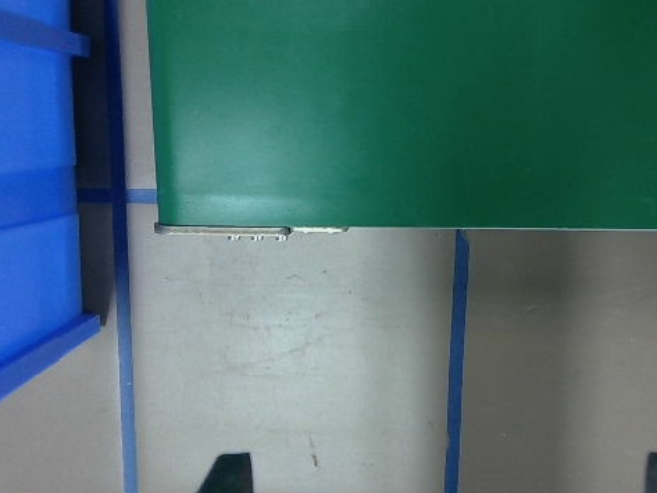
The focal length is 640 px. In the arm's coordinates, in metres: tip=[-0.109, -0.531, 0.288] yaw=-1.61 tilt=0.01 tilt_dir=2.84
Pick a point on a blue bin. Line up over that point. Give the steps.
Blue bin: pixel (20, 315)
Where the gripper would land: (426, 265)
Error right in the picture ~ -0.242 m
Error up in the picture ~ -0.011 m
Picture right, in the arm's axes = (cos(yaw), sin(yaw)) = (cos(-1.61), sin(-1.61)) = (-0.039, -0.999)
Picture up, in the arm's axes = (-sin(yaw), cos(yaw)) = (0.999, -0.039)
Move = error right * picture right + error up * picture up = -0.242 * (-0.039, -0.999) + (-0.011) * (0.999, -0.039) = (-0.002, 0.242) m
Target = tip + move = (-0.109, -0.531) + (-0.002, 0.242) = (-0.111, -0.289) m
Distance to move = sqrt((-0.002)**2 + 0.242**2) = 0.242 m
Already lined up (within 0.02 m)? 0.242 >= 0.02, so no
